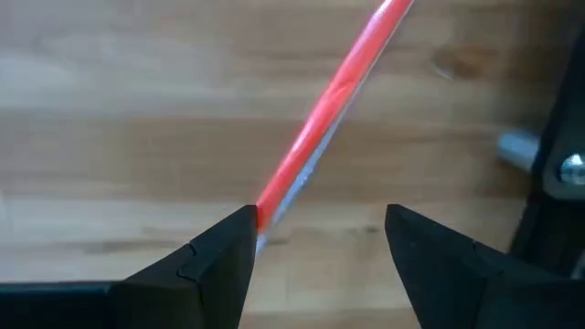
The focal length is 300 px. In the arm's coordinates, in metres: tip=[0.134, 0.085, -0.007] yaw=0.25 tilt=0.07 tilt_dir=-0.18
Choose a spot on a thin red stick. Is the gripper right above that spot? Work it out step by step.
Thin red stick: at (338, 87)
Spot straight below the gripper: (321, 197)
Gap right in the picture ≈ 0.005 m
Gap up in the picture ≈ 0.044 m
Picture right, in the arm's axes = (cos(yaw), sin(yaw)) = (cos(0.25), sin(0.25)) = (0.969, 0.247)
Picture up, in the arm's axes = (-sin(yaw), cos(yaw)) = (-0.247, 0.969)
Move = gap right × picture right + gap up × picture up = 0.005 × (0.969, 0.247) + 0.044 × (-0.247, 0.969) = (-0.006, 0.044) m
New position = tip + move = (0.134, 0.085) + (-0.006, 0.044) = (0.128, 0.129) m
Distance to move = √((-0.006)² + 0.044²) = 0.044 m
Lined up (within 0.02 m)? 0.044 ≥ 0.02, so no
